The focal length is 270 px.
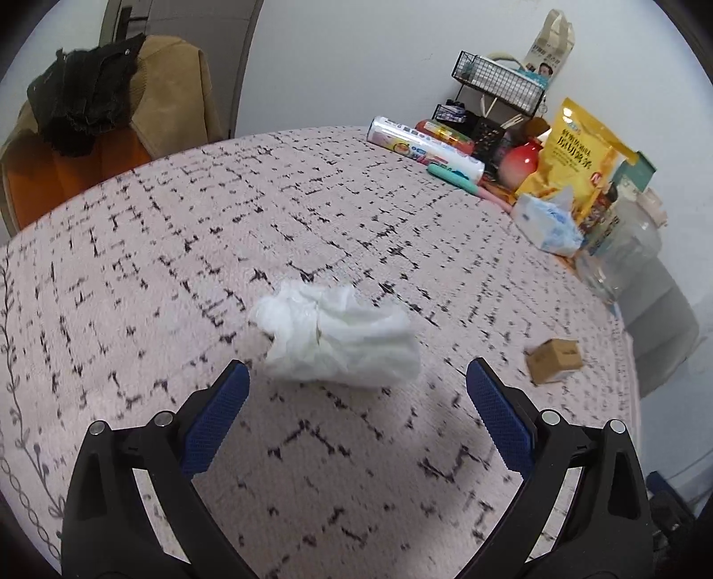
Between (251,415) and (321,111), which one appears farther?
(321,111)

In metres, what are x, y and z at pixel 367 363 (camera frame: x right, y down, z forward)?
(0.005, 0.032, 0.110)

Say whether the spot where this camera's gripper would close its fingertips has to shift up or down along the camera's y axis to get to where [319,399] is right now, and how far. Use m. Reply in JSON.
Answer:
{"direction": "down", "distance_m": 0.022}

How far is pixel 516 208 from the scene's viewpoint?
1.249 feet

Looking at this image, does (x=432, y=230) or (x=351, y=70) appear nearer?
(x=432, y=230)

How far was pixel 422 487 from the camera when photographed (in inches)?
4.25

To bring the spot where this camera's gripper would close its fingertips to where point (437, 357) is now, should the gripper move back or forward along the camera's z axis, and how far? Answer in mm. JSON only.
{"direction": "forward", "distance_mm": 37}

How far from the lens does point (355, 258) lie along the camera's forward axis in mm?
206

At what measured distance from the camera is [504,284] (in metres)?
0.25

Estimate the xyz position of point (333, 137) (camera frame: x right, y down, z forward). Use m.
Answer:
(-0.035, -0.232, 0.386)

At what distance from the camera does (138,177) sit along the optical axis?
0.20 metres

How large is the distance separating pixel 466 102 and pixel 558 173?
1.441 ft

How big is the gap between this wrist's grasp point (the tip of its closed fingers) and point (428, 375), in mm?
54

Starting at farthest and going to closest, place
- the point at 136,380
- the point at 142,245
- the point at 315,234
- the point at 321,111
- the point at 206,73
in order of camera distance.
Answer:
the point at 321,111 → the point at 206,73 → the point at 315,234 → the point at 142,245 → the point at 136,380

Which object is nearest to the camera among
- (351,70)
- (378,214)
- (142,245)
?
(142,245)

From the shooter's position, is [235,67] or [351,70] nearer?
[351,70]

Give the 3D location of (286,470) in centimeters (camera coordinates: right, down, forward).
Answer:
(-3.1, 8.3, 9.9)

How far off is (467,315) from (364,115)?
100.7 centimetres

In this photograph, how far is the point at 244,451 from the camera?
9.9 cm

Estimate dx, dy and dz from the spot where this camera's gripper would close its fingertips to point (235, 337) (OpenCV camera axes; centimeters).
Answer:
(-6.5, -0.7, 0.5)

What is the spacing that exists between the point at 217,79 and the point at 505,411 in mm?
1764

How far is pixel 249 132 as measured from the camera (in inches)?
53.29

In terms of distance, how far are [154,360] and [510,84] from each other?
854mm

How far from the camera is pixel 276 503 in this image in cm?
8.7

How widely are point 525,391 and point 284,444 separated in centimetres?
17.1

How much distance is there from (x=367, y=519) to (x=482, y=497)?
2.72 inches

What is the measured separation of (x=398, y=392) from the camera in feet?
0.47
